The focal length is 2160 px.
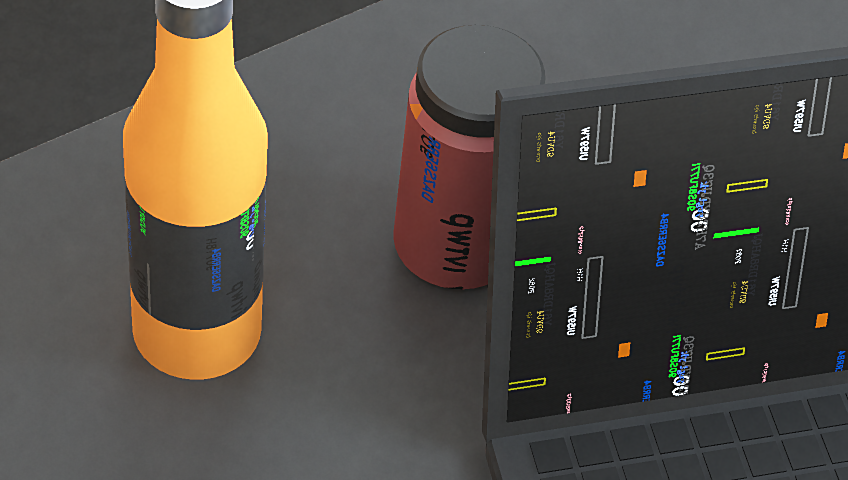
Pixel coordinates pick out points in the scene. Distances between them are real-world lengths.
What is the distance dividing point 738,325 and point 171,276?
25.2cm

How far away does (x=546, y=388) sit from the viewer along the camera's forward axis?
95.9cm

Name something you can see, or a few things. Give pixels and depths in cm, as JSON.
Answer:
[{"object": "jar", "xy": [455, 151], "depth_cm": 94.8}]

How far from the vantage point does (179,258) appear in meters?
0.92

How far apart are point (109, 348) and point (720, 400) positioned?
0.28 metres

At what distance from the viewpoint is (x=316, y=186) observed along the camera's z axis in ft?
3.50

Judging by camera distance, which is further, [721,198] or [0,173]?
[0,173]

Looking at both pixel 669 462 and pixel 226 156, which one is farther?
pixel 669 462

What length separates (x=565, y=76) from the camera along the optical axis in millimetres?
1123

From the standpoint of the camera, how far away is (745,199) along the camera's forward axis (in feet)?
3.02

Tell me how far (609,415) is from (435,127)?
0.15 meters

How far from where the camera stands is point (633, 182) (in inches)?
35.45

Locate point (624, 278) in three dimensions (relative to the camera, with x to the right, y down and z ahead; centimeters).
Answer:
(8.6, 1.7, 93.1)

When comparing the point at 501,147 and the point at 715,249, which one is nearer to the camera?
the point at 501,147

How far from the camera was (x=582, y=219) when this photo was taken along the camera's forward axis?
906mm

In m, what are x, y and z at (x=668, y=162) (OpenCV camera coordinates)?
(0.102, -0.032, 0.899)

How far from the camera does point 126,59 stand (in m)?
2.02

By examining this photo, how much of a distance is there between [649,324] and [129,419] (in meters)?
0.24
